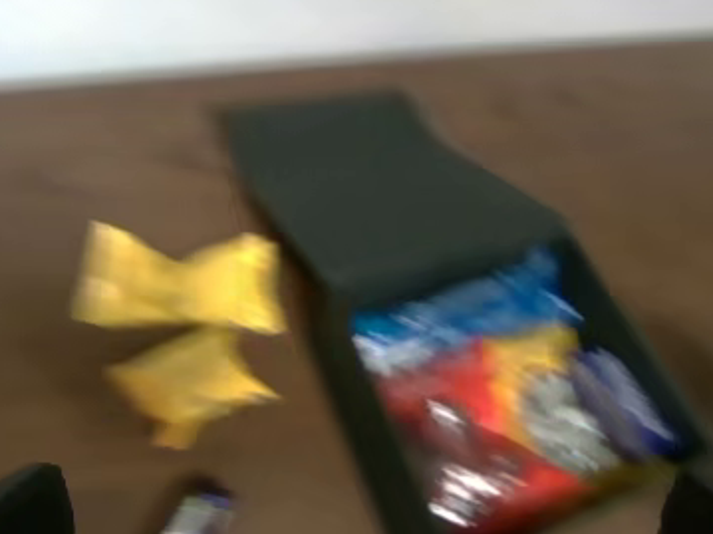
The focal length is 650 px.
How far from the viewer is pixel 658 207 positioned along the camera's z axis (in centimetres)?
63.8

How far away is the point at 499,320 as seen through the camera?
0.447m

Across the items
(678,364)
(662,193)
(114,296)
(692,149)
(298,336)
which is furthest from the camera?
(692,149)

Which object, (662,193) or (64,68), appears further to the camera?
(662,193)

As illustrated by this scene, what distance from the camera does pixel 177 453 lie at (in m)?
0.390

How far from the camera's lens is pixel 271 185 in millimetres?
495

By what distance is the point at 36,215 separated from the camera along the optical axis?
456mm

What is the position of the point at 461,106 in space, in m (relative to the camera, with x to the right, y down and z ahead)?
(0.105, -0.161, 0.647)

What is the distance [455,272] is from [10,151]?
340 millimetres

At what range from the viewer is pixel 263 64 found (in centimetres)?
60.9

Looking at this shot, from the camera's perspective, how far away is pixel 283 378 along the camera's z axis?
435mm

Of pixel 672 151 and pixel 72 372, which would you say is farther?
pixel 672 151

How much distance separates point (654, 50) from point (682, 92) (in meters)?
0.076

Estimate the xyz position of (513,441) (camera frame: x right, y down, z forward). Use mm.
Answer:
(101, 112, 413)

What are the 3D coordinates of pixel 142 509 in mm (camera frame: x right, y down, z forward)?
(-123, 139, 367)

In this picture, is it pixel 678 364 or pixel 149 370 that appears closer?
pixel 149 370

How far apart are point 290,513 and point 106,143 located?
315mm

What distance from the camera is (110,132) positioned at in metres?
0.515

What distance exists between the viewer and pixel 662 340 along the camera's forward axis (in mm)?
540

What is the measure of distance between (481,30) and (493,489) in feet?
1.674

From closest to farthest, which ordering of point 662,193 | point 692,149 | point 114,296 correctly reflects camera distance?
point 114,296
point 662,193
point 692,149

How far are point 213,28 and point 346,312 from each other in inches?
12.61

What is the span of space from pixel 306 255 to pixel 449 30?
393mm
